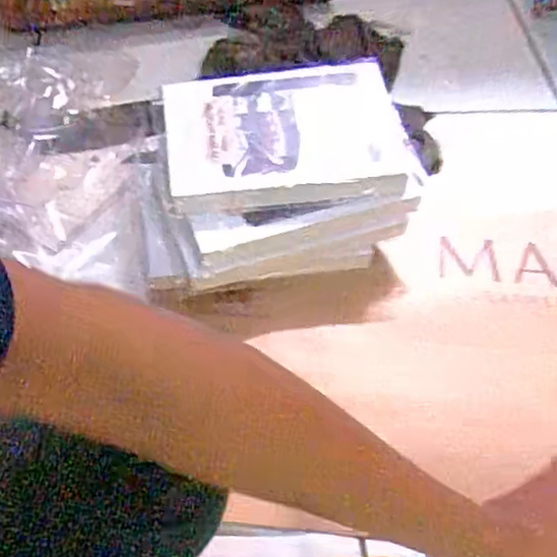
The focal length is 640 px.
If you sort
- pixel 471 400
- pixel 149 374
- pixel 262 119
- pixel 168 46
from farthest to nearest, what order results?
pixel 168 46, pixel 262 119, pixel 471 400, pixel 149 374

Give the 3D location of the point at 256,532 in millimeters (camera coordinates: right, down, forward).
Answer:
(-17, 182, 443)

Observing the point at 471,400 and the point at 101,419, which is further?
the point at 471,400

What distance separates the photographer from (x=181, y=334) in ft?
0.868

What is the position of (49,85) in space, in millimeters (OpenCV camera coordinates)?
(-218, -179, 597)

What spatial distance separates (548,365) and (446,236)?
15.9cm

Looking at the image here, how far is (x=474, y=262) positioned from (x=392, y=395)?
0.165 metres

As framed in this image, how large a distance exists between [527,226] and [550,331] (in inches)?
5.07

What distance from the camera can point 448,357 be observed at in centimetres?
53.5

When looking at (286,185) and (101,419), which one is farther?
(286,185)

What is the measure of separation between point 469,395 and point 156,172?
1.143 ft

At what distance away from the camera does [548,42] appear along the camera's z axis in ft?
2.536

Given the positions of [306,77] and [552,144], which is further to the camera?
[552,144]

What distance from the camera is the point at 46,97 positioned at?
0.606m

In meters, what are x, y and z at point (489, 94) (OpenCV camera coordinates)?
(0.228, -0.200, 0.735)

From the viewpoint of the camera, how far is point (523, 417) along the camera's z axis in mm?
498

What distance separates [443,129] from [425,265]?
0.655 ft

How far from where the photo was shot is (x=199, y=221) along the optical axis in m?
0.524

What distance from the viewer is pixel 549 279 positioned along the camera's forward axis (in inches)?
23.42

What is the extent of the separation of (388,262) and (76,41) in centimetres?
45.6

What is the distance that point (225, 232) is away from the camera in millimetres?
524

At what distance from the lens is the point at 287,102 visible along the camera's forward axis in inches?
22.36

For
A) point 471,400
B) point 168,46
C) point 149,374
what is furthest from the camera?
point 168,46
